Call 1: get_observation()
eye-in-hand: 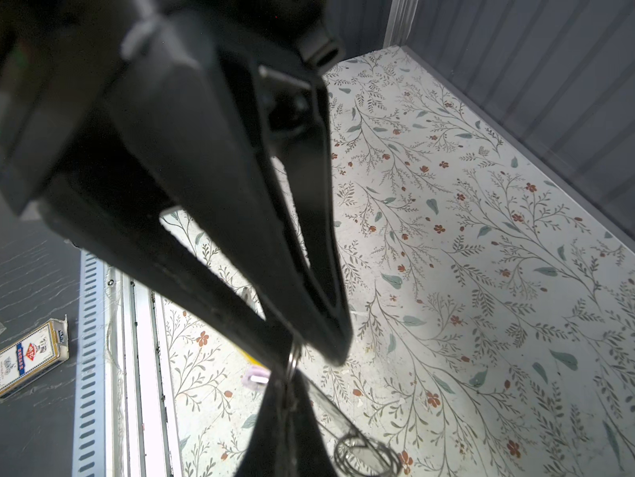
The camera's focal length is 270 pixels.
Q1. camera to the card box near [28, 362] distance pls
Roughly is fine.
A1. about 0.33m

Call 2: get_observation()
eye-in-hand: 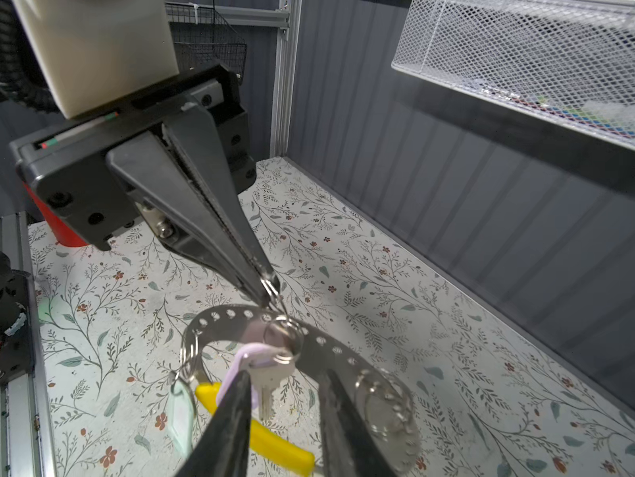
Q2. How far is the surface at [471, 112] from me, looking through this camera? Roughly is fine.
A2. about 0.54m

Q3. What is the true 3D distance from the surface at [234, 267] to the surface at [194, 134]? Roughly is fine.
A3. about 0.05m

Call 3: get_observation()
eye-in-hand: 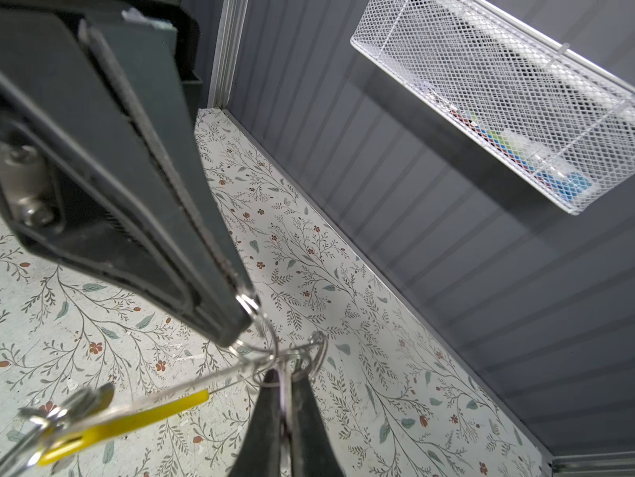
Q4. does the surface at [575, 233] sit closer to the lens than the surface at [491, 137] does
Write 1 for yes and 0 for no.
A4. 0

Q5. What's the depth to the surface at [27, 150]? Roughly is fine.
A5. about 0.06m

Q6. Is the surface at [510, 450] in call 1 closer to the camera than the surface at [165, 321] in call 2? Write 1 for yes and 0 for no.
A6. 1

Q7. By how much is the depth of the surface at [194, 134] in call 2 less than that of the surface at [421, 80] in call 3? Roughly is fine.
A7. 0.30m

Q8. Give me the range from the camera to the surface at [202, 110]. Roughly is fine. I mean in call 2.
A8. about 0.11m

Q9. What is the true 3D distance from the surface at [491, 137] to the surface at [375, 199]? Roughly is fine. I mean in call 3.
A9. about 0.28m

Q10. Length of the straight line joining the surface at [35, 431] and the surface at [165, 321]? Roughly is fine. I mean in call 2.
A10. about 0.19m

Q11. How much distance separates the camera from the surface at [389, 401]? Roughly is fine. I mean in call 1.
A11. about 0.36m

